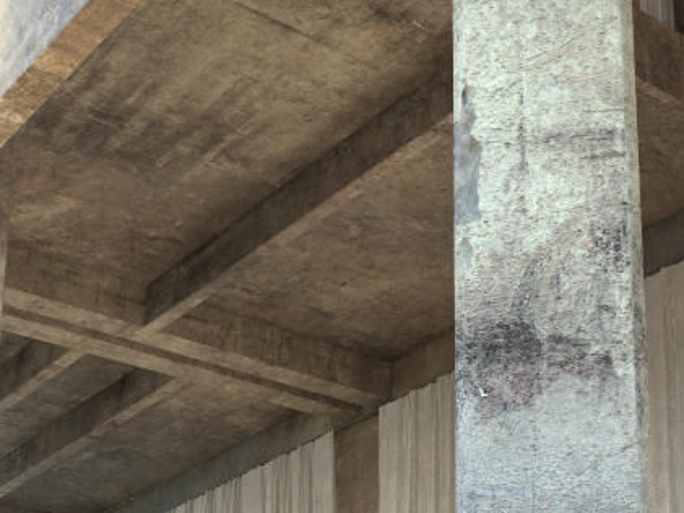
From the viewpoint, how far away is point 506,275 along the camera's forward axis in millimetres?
2496

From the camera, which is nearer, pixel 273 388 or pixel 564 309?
pixel 564 309

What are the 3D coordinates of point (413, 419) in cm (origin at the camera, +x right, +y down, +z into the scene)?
(89, 205, 1843)

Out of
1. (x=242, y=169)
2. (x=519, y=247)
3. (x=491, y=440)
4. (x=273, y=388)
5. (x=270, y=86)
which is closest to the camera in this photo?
(x=491, y=440)

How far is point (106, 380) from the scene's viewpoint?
2050cm

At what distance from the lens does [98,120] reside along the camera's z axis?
14725mm

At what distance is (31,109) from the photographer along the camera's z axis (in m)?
7.74

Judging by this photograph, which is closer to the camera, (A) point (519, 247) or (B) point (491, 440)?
(B) point (491, 440)

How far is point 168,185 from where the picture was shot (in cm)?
1574

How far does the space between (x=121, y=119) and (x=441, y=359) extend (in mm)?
5807

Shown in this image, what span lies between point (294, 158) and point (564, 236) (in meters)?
12.7

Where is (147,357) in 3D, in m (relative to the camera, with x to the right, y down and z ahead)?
(-2.41, 1.28, 18.38)

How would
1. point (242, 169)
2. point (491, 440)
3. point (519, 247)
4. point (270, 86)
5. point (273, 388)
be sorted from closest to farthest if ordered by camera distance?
1. point (491, 440)
2. point (519, 247)
3. point (270, 86)
4. point (242, 169)
5. point (273, 388)

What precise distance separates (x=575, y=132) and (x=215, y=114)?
12.1 meters

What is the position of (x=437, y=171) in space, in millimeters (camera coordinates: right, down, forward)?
(995, -860, 15232)

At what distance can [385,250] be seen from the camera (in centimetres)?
1680

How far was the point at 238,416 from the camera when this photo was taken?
70.8 ft

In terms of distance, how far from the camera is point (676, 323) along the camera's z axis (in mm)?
14980

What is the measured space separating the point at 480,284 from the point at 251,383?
16659mm

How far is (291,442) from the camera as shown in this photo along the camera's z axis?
21.3 m

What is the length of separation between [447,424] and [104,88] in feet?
20.0

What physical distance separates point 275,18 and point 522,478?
11.1 meters

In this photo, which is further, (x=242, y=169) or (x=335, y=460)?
(x=335, y=460)
